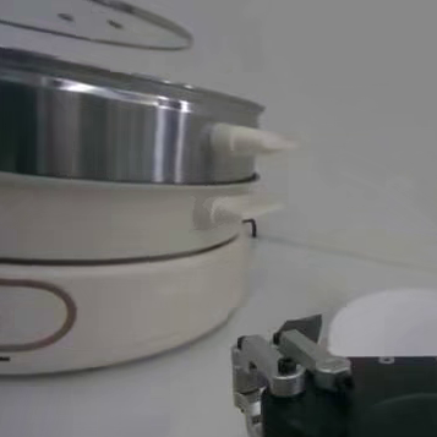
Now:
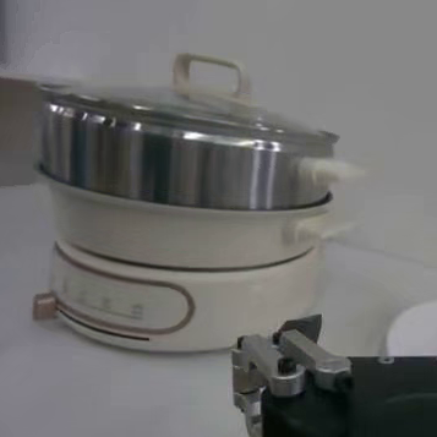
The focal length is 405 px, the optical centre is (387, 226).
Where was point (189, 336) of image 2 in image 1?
[68, 350]
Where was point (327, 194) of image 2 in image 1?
[252, 174]
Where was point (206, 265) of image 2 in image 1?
[94, 255]
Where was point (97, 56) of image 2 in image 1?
out of view
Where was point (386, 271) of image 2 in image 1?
[324, 268]
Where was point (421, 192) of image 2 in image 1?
[360, 184]
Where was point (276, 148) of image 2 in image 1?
[185, 109]
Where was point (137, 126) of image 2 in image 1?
out of view
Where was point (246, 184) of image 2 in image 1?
[146, 151]
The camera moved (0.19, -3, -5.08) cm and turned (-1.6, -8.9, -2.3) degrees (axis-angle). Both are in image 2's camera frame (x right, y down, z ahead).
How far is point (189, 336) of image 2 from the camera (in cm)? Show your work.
Same point in image 1: (68, 350)
Lens distortion: too large to triangulate
Depth ≈ 37.2 cm
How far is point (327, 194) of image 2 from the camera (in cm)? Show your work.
Same point in image 1: (252, 174)
Lens distortion: small
With the camera's turn undone = (252, 174) rotated by (1.6, 8.9, 2.3) degrees = (321, 161)
Shift in y = 161 - 194 = -33 px
Pixels from centre = 161 - 226 = -65 px
Depth = (focal length · move down - pixels from centre · move ahead) / shift = (405 · (-3) - (-65) · (-5.08)) / (-33) = (-1215 - 330.2) / (-33) = -1545.2 / (-33) = 46.8 cm
